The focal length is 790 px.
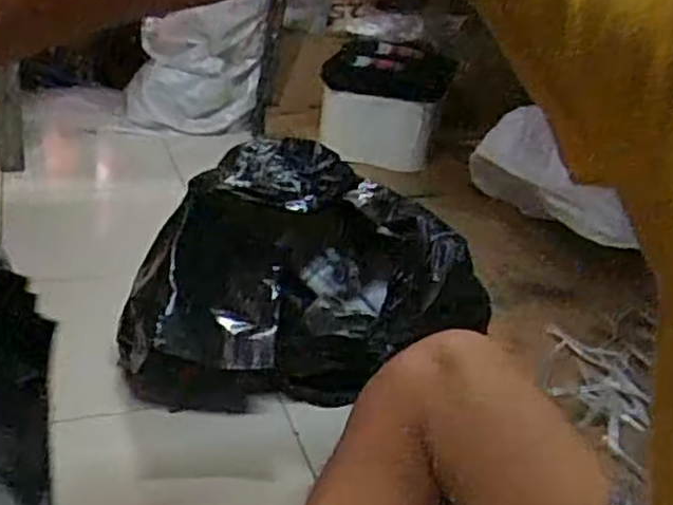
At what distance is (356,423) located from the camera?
640mm

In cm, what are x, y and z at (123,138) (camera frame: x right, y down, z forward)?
(-43.4, -23.1, 161.8)

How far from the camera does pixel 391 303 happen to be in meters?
0.87

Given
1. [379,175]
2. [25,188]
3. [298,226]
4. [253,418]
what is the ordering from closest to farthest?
[253,418], [298,226], [25,188], [379,175]

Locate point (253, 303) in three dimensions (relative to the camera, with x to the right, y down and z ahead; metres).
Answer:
(-0.100, 0.061, 0.952)

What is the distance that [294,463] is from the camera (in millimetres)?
816

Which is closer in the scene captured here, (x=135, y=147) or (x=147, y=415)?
(x=147, y=415)

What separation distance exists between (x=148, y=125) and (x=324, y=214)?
0.74 m

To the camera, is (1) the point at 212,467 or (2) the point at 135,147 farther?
(2) the point at 135,147

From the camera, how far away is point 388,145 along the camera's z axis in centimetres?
165.7

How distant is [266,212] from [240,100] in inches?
27.42

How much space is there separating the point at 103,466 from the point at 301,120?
3.572 feet

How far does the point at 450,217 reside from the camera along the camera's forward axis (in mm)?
1479

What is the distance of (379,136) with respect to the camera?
5.348 ft

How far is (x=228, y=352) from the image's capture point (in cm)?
79.6

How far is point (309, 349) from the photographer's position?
2.771 ft

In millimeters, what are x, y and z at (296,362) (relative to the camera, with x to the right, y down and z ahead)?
(-43, 120, 859)

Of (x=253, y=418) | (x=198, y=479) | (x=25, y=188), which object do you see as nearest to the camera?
(x=198, y=479)

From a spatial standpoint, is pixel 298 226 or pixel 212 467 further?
pixel 298 226

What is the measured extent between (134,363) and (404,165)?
97.4cm

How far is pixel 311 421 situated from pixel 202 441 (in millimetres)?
137

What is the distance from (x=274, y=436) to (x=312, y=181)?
0.34m

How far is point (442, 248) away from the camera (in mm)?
923
